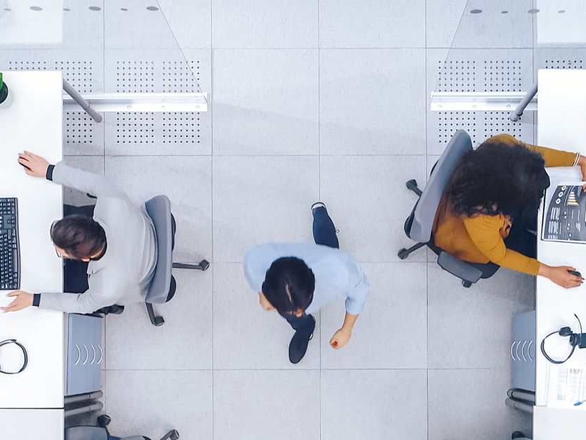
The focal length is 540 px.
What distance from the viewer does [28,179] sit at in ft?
7.83

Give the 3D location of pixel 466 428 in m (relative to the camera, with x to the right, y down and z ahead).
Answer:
(0.96, 1.17, 3.14)

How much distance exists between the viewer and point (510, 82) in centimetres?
309

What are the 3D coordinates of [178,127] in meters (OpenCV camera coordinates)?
(-0.66, -0.53, 3.05)

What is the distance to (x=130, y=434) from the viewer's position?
3.00 m

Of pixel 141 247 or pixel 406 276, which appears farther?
pixel 406 276

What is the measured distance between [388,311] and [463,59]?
1.48 meters

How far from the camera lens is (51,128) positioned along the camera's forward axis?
240 cm

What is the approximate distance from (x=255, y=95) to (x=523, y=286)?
187cm

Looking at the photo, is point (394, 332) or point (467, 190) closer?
point (467, 190)

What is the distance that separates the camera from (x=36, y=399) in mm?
2313

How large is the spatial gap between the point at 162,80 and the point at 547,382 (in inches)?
94.8

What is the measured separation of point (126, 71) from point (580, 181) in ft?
7.62

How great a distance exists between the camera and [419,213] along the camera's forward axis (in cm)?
225

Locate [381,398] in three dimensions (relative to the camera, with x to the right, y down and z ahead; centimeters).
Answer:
(49, 101, 311)

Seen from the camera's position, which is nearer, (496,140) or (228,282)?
(496,140)

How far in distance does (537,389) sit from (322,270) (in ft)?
3.72

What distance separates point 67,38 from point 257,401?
7.48 ft

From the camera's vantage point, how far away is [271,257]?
2.20 metres

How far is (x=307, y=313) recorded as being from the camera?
2.73 m

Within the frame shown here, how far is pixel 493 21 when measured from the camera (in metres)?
3.01
